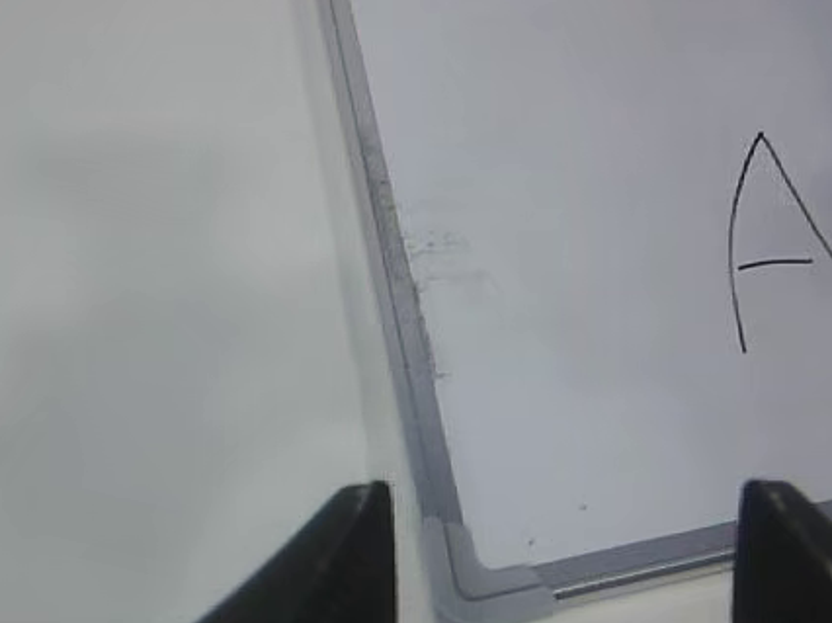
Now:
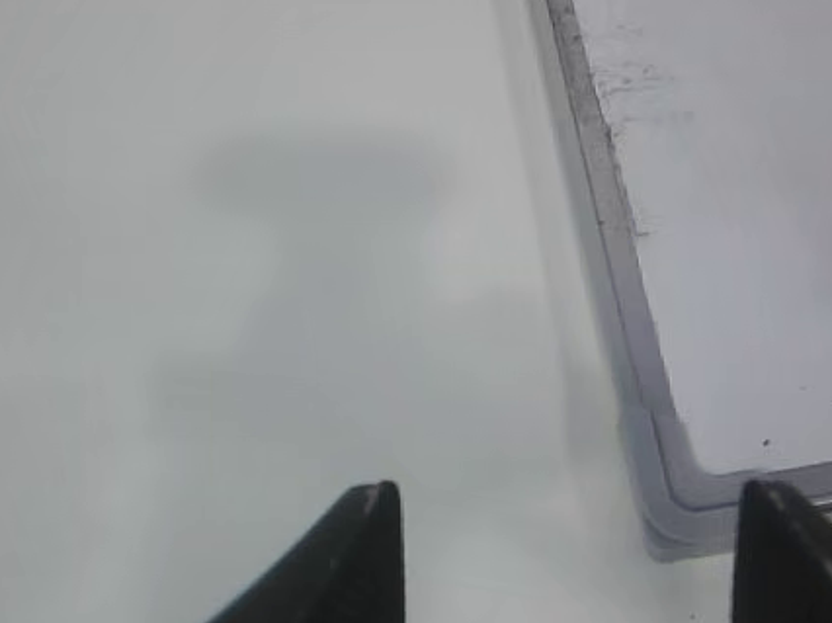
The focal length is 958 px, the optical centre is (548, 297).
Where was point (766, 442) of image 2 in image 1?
[531, 542]
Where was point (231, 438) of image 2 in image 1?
[87, 555]
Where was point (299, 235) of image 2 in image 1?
[149, 374]
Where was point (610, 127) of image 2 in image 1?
[416, 284]
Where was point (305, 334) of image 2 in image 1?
[154, 462]
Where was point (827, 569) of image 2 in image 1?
on the gripper
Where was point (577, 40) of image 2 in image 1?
[391, 208]
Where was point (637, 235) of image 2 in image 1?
[437, 376]
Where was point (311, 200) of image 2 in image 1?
[160, 343]
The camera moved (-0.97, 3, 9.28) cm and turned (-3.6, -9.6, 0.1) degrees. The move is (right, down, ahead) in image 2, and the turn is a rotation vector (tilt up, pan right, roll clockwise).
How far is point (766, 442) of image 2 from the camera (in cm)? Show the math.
In image 1: (531, 542)
Lens distortion: small
Corrected for the turn = (531, 542) rotated by (3.6, 9.6, -0.1) degrees = (692, 481)
Parallax in x = 692 - 766 = -74 px
Pixels from centre = 692 - 548 = 144 px
Depth = (focal length * move right - pixels from centre * move ahead) / parallax = (958 * (-0.97) - 144 * 9.28) / (-74) = (-929.26 - 1336.32) / (-74) = -2265.58 / (-74) = 30.6 cm
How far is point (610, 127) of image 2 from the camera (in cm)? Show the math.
In image 1: (416, 284)
Lens distortion: small
Corrected for the turn = (416, 284) rotated by (3.6, 9.6, -0.1) degrees = (577, 224)
Parallax in y = 224 - 127 = 97 px
Pixels from centre = 224 - 297 = -73 px
Depth = (focal length * move down - pixels from centre * move ahead) / parallax = (958 * 3 - (-73) * 9.28) / 97 = (2874 - (-677.44)) / 97 = 3551.44 / 97 = 36.6 cm
